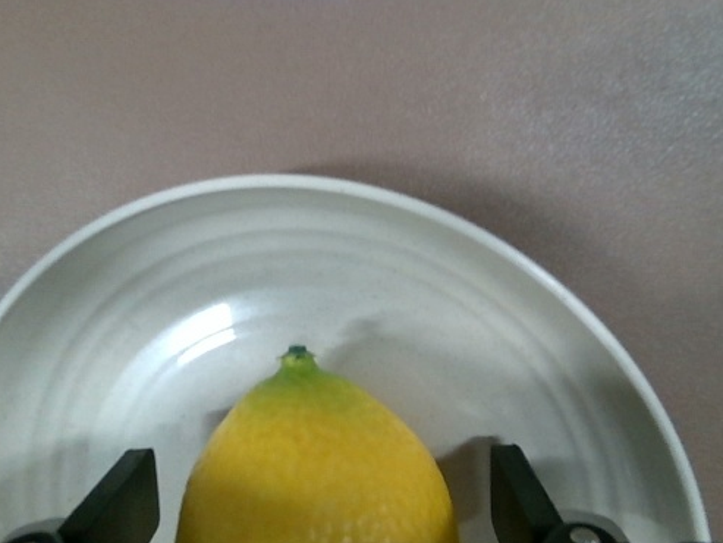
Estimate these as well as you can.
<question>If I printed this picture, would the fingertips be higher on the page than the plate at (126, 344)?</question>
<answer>No.</answer>
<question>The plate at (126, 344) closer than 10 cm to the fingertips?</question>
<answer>yes</answer>
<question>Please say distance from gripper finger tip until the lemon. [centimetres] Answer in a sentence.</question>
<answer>The straight-line distance between the gripper tips and the lemon is 4.8 cm.</answer>
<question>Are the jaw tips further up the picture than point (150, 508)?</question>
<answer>Yes.</answer>
